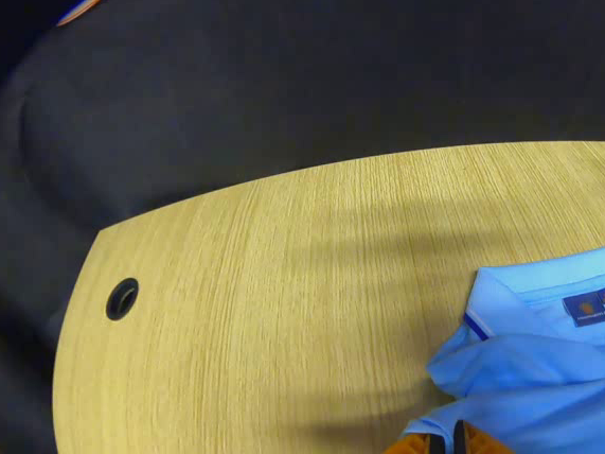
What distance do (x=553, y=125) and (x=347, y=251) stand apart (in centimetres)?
26.4

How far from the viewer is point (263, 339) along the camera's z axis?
0.277 metres

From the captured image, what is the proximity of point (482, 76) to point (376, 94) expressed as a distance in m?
0.095

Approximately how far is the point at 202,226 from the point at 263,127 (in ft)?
0.532

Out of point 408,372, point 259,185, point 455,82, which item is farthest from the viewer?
point 259,185

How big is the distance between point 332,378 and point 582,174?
1.146ft

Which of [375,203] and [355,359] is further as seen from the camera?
[375,203]

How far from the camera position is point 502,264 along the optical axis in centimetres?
24.1

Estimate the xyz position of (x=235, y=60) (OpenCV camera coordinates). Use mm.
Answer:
(-74, -160, 261)

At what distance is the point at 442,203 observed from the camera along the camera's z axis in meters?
0.313

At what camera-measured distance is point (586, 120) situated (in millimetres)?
252

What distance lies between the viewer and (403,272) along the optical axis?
277mm

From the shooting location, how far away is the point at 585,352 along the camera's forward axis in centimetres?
13.6

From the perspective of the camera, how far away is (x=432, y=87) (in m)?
0.267

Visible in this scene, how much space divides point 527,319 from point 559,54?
264 mm

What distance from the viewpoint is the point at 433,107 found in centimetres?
28.5

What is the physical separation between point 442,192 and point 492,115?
105 millimetres

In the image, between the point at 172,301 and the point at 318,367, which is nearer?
the point at 318,367

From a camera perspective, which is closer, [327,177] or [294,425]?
[294,425]

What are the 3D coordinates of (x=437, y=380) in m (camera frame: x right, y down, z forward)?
(0.079, 0.110, 0.181)

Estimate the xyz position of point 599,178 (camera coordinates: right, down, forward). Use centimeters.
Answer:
(30.9, -7.9, 26.4)

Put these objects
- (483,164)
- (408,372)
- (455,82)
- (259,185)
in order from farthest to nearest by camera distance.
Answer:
(259,185)
(483,164)
(455,82)
(408,372)

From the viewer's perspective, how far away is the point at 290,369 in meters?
0.248
